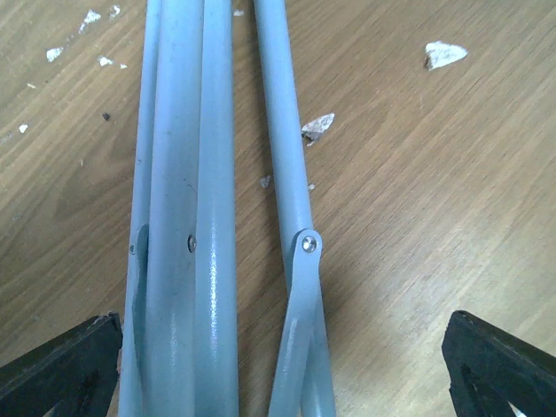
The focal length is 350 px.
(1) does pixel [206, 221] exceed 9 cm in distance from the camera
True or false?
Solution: true
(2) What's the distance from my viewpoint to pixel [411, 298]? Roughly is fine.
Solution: 15 cm
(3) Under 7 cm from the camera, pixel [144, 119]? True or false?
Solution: false
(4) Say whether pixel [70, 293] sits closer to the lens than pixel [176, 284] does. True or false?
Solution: false
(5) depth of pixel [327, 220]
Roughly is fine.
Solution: 15 cm
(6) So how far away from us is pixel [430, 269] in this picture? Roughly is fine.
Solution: 15 cm
